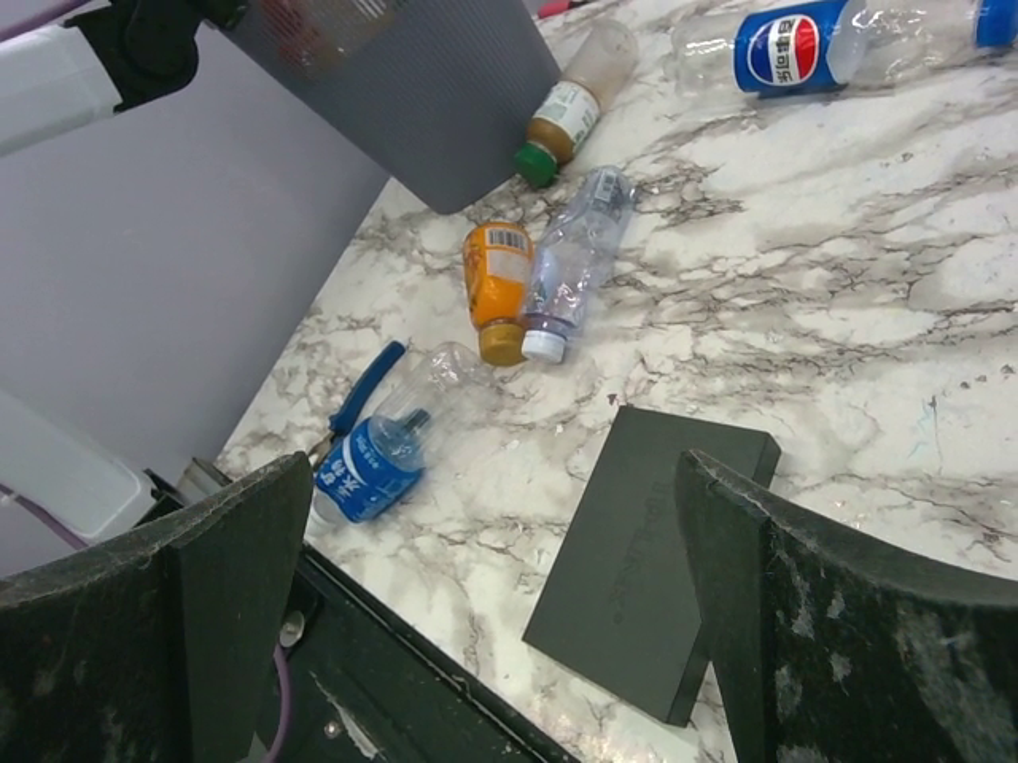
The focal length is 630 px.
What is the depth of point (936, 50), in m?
0.410
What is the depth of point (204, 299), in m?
0.773
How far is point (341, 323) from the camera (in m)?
0.742
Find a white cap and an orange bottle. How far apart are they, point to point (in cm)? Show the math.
White cap: at (543, 345), depth: about 47.1 cm
Orange bottle: at (497, 247), depth: about 51.6 cm
Difference in the image plane: about 9.2 cm
Depth difference = 51.6 - 47.1 = 4.5 cm
Straight-line distance = sqrt(difference in the image plane^2 + depth difference^2) = sqrt(9.2^2 + 4.5^2) = 10.2 cm
